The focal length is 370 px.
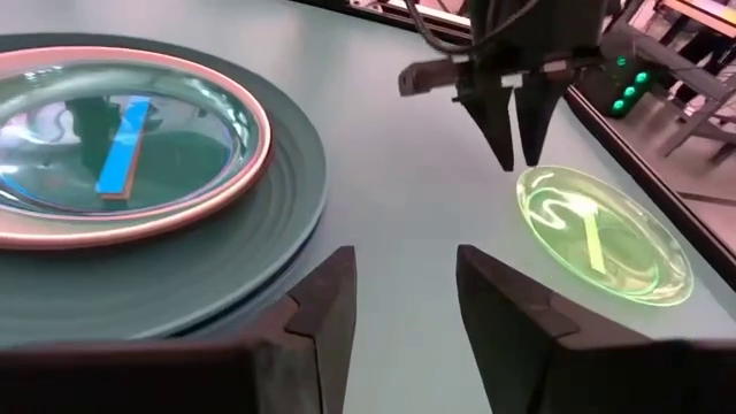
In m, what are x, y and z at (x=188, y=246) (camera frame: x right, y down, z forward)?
(-0.095, 0.020, 0.197)

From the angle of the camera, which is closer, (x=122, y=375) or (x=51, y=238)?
(x=122, y=375)

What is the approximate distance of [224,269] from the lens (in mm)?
182

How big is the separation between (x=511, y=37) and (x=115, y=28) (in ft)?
1.18

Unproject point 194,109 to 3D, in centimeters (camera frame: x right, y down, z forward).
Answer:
(-12.1, -6.9, 26.2)

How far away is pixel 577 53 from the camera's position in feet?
0.93

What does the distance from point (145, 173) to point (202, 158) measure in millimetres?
34

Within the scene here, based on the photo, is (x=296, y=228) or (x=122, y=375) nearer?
(x=122, y=375)

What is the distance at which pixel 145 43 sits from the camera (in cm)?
27.8

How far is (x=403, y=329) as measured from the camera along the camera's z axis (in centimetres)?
21.5

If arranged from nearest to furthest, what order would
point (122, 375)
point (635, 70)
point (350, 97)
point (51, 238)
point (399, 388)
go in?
point (122, 375), point (51, 238), point (399, 388), point (350, 97), point (635, 70)

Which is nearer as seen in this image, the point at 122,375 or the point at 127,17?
the point at 122,375

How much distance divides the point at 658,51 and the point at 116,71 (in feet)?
12.24

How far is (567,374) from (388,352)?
156mm

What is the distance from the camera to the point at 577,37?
25.1 centimetres

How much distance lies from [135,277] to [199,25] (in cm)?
33.0

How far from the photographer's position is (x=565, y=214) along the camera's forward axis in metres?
0.34

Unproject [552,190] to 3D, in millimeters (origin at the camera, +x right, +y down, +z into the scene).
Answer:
(179, -17, 365)

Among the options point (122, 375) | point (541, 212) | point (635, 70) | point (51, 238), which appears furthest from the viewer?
point (635, 70)

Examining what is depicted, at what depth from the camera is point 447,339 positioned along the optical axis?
21.7 cm

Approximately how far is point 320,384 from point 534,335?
38 mm

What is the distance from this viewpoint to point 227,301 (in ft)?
0.54

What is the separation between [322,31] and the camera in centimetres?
48.5
